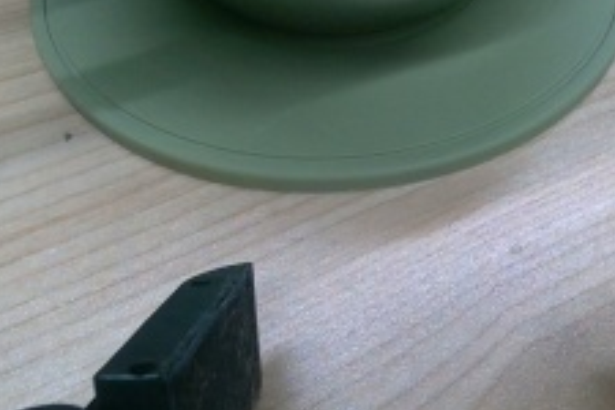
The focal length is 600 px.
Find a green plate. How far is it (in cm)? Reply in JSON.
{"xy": [255, 105], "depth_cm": 13.4}
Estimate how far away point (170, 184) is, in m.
0.128
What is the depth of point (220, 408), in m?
0.076
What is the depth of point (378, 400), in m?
0.104
